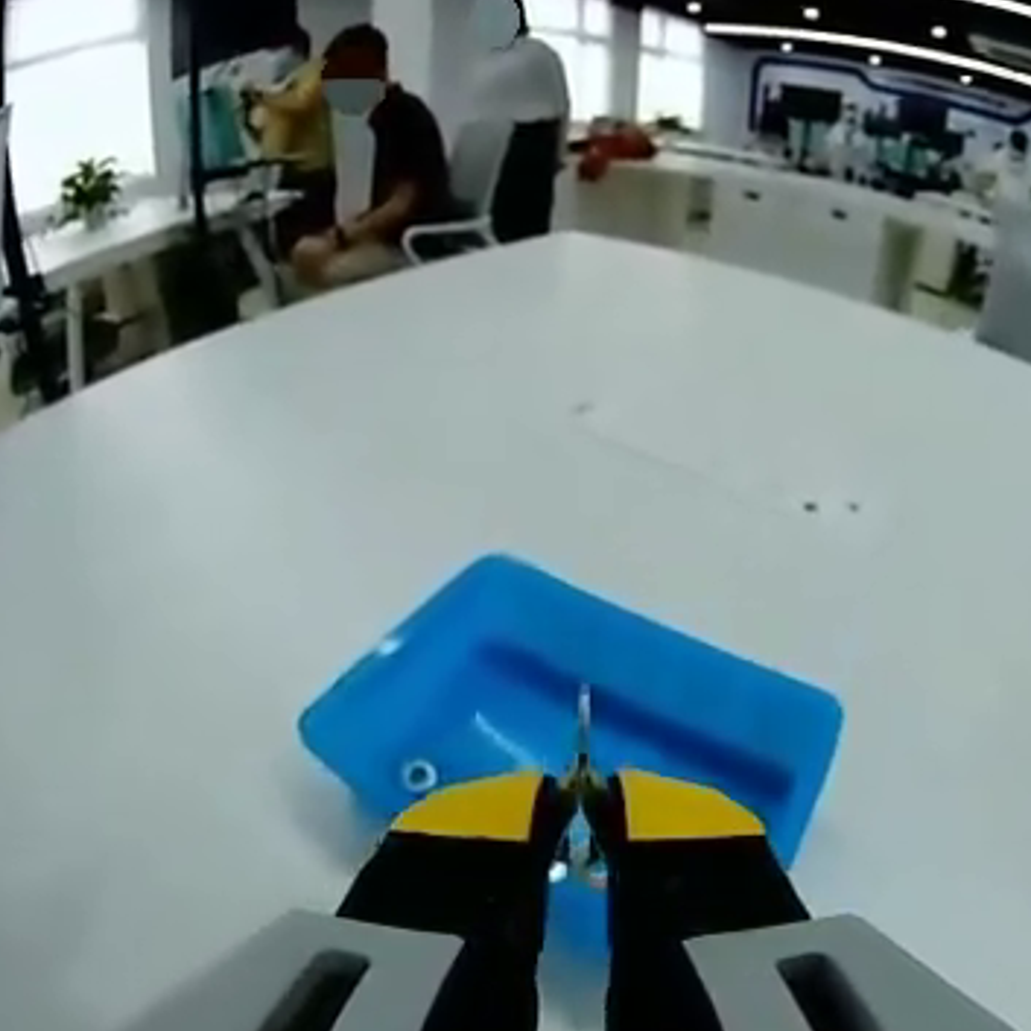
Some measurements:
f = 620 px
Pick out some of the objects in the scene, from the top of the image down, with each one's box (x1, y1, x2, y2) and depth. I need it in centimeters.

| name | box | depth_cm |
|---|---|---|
| computer monitor | [780, 85, 844, 126] | 436.8 |
| computer monitor | [897, 93, 946, 134] | 405.7 |
| office chair | [400, 120, 511, 266] | 190.7 |
| white desk | [561, 149, 996, 310] | 304.5 |
| green potted plant | [58, 158, 120, 231] | 198.0 |
| white desk | [29, 193, 292, 391] | 141.4 |
| blue plastic tray | [298, 555, 844, 958] | 26.9 |

